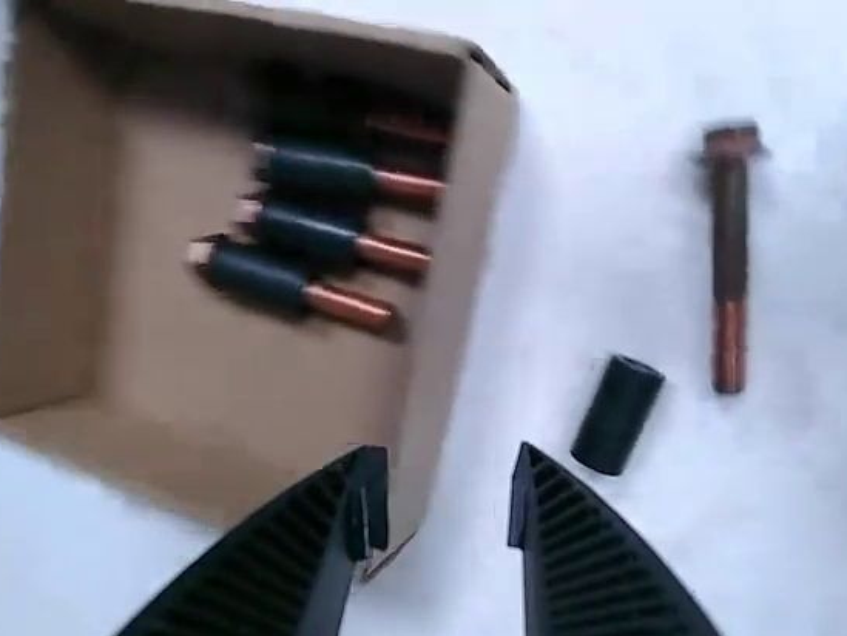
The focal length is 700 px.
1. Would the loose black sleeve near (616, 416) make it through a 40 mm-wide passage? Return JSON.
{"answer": true}
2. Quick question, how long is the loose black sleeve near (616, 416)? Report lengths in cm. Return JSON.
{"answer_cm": 3.7}
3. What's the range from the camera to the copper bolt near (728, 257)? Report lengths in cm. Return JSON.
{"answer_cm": 19.9}
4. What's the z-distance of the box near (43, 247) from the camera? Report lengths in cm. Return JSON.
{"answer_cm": 24.9}
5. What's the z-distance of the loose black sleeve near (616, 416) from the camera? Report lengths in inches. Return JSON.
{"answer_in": 8.3}
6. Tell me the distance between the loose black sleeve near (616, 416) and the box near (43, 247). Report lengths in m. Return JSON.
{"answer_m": 0.205}
